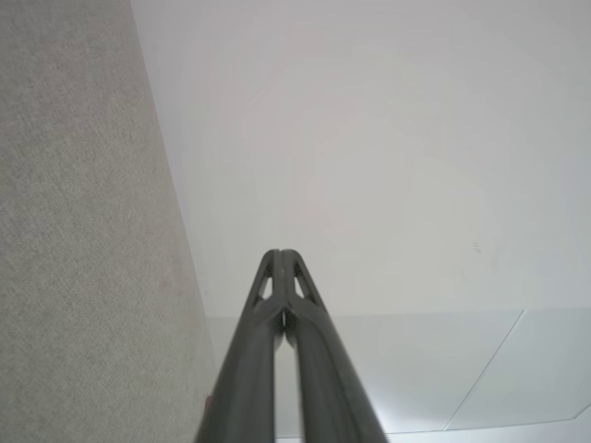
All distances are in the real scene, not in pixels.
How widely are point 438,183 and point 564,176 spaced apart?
22.9 centimetres

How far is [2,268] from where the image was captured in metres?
0.14

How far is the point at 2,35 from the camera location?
13.8 cm

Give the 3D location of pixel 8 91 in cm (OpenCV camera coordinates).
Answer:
(-14.9, -6.7, 14.4)

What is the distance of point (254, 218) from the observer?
65.4 cm

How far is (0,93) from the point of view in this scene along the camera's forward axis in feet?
0.46

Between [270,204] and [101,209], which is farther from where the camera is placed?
[270,204]

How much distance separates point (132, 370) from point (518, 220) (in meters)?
0.71

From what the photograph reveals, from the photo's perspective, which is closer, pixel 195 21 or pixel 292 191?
pixel 195 21

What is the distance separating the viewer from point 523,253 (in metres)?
0.69

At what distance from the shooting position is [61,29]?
0.590ft

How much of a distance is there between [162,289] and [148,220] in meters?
0.08

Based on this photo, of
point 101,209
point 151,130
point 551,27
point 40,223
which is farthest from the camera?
point 551,27

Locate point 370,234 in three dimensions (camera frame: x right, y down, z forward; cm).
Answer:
(16.3, 2.8, 67.2)

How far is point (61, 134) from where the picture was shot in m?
0.18

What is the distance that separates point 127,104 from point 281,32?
290mm

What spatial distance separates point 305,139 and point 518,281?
0.62 m

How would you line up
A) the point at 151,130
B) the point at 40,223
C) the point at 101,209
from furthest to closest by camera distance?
the point at 151,130 → the point at 101,209 → the point at 40,223

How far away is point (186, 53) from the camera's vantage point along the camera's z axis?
1.500 feet

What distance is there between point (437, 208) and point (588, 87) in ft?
0.99

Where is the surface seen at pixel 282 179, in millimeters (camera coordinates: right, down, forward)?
(-27, -84, 598)

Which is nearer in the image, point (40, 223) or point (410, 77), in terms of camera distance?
point (40, 223)

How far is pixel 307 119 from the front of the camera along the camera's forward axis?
1.735 ft
